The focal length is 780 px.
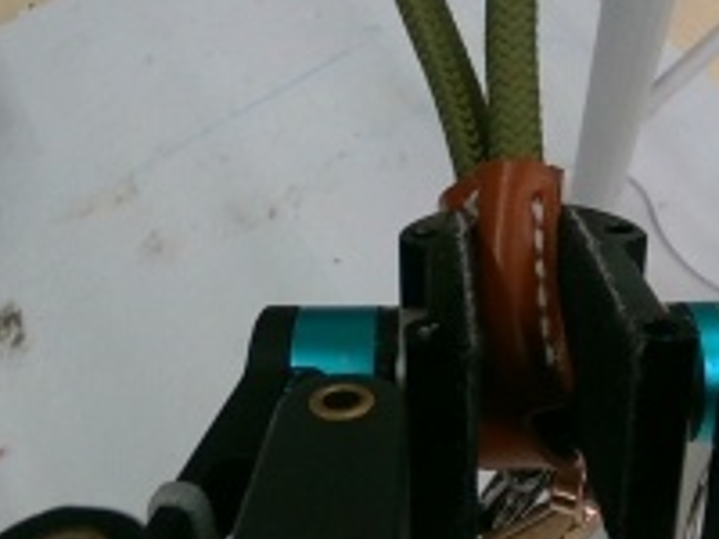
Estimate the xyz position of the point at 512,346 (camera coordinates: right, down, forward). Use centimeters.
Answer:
(1.8, 0.9, 9.1)

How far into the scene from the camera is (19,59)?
0.431 meters

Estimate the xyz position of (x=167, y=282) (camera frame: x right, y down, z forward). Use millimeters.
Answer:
(-84, 5, 358)

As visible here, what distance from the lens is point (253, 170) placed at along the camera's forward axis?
1.236 ft

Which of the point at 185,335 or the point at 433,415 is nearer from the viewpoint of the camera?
the point at 433,415

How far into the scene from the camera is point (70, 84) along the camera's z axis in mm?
418

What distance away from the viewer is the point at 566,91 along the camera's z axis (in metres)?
0.369

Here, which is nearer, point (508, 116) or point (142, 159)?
point (508, 116)

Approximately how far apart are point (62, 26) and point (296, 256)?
0.201 m

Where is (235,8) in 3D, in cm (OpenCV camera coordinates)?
(-6.6, -14.1, 42.5)

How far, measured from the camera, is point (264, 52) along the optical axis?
408 millimetres

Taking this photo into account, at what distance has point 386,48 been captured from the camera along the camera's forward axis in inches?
15.65

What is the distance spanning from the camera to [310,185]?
1.209 feet

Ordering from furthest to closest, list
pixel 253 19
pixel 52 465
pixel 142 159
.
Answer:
pixel 253 19 → pixel 142 159 → pixel 52 465

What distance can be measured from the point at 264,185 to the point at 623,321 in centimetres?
30.8

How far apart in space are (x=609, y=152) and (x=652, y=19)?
0.204ft

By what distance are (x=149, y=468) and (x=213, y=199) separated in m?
0.124

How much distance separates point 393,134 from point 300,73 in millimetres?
63

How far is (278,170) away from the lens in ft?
1.228

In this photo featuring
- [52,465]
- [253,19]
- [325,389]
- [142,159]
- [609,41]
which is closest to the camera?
[325,389]

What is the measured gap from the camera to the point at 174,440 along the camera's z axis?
12.82 inches

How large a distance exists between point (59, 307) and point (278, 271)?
0.099 m

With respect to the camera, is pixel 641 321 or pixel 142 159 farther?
pixel 142 159
